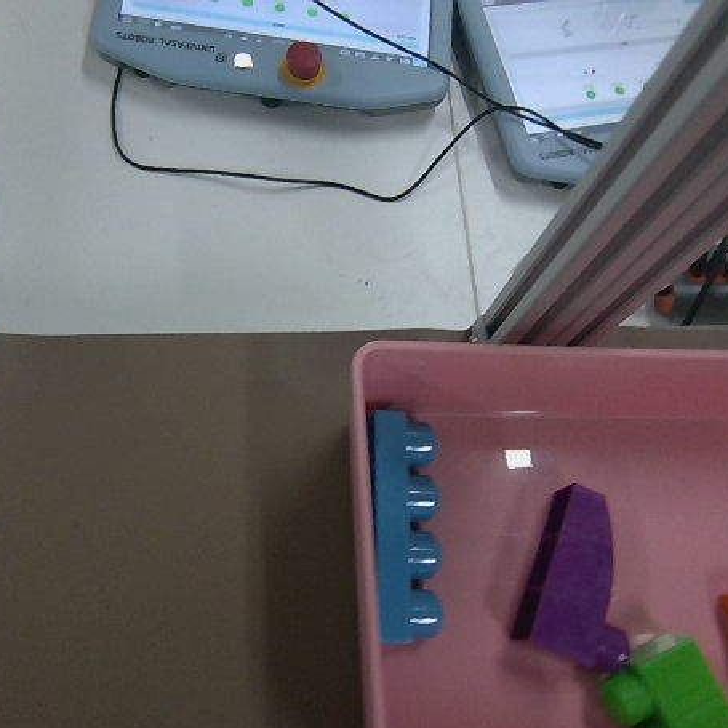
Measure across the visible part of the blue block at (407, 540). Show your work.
Physical span: about 12.6 cm
Endpoints: (401, 412), (412, 641)
Span in the image = sqrt((412 - 401)^2 + (641 - 412)^2) = 229 px
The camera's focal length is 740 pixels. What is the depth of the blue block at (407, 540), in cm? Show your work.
Distance = focal length * physical span / span in the image = 740 * 12.6 / 229 = 40.7 cm
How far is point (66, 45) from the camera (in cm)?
64.5
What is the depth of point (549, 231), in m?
0.359
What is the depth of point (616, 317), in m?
0.409
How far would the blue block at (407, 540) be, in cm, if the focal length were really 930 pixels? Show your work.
Distance = focal length * physical span / span in the image = 930 * 12.6 / 229 = 51.2 cm
